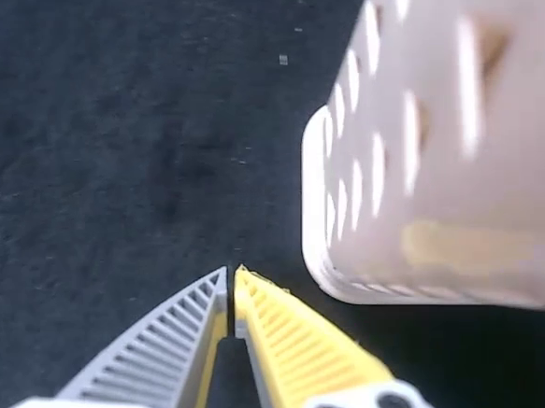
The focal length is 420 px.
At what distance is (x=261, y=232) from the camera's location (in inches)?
5.98

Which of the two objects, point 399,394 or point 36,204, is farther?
point 36,204

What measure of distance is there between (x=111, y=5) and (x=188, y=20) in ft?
0.096

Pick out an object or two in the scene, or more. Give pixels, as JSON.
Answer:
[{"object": "basket", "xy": [428, 162]}]

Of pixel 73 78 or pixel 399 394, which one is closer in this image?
pixel 399 394

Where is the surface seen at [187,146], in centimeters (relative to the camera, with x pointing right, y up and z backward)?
(-3.1, 2.1, -15.4)

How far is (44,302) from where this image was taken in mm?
148

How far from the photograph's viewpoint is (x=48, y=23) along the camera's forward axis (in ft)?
0.517

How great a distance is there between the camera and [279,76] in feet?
0.515

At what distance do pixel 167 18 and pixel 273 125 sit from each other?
5.7 cm

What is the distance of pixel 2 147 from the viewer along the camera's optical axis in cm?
15.3

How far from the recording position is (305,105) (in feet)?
0.513

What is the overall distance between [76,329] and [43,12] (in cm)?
11.7

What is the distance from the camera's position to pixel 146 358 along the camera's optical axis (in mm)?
88

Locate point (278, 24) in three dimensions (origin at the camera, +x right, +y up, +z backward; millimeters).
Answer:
(2, 67, -159)

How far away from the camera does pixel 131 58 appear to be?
157mm

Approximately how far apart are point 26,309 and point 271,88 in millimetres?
117
